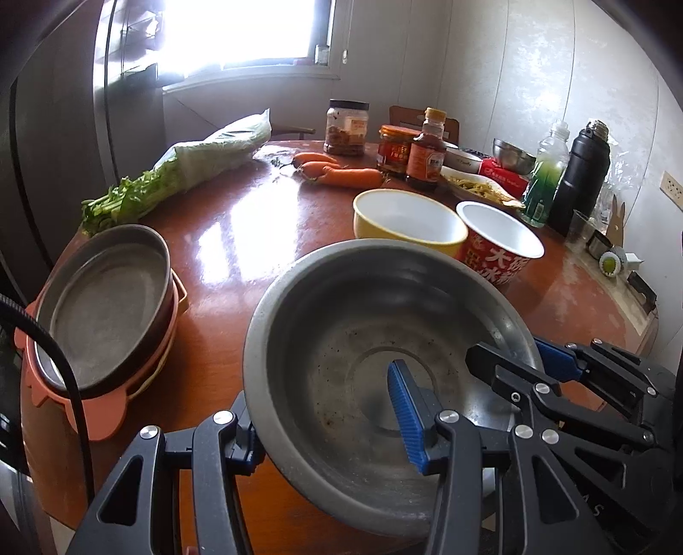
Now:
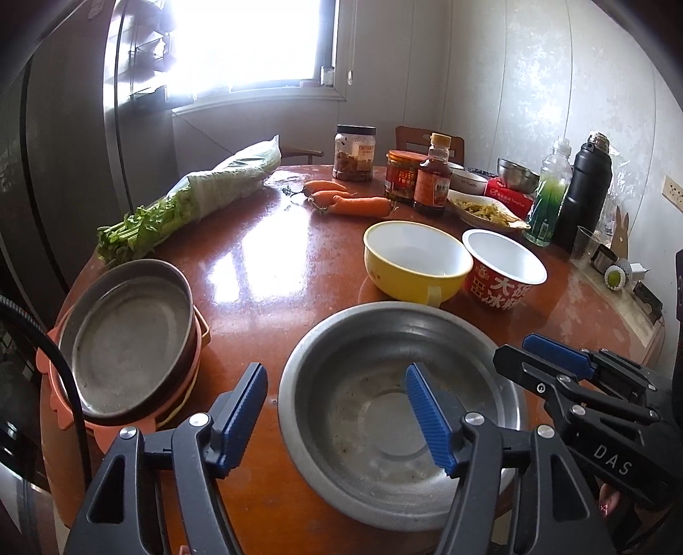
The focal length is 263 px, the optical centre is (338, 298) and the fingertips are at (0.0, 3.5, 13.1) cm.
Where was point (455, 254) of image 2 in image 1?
[449, 223]
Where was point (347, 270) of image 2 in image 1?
[335, 238]
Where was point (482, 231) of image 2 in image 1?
[477, 203]
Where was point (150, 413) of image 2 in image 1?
[121, 385]
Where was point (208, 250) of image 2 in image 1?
[193, 220]
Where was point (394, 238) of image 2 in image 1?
[385, 206]
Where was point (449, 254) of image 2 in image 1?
[443, 223]
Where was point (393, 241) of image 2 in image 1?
[384, 209]
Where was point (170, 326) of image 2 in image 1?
[148, 293]
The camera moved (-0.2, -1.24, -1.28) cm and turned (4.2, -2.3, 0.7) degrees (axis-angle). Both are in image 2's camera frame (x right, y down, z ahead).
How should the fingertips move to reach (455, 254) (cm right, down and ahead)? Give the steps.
In image 1: (449, 223)
Lens distortion: too large to triangulate
Depth ≈ 26.0 cm
Right of the camera ≈ 12.6 cm
Down from the camera ≈ -4.7 cm
From the fingertips = (right, down, depth) − fingertips = (12.6, -4.7, 26.0) − (0.0, 3.5, 13.1) = (12.6, -8.2, 12.9) cm
Between the fingers? no
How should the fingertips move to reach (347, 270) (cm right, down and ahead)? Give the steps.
In image 1: (335, 238)
Lens distortion: too large to triangulate
Depth ≈ 28.9 cm
Right of the camera = (x − centre x) × depth ÷ focal length = (347 − 338) × 28.9 ÷ 263 = 1.0 cm
Down from the camera = (y − centre y) × depth ÷ focal length = (270 − 298) × 28.9 ÷ 263 = -3.1 cm
From the fingertips = (right, down, depth) − fingertips = (1.0, -3.1, 28.9) − (0.0, 3.5, 13.1) = (1.0, -6.6, 15.8) cm
Between the fingers? no
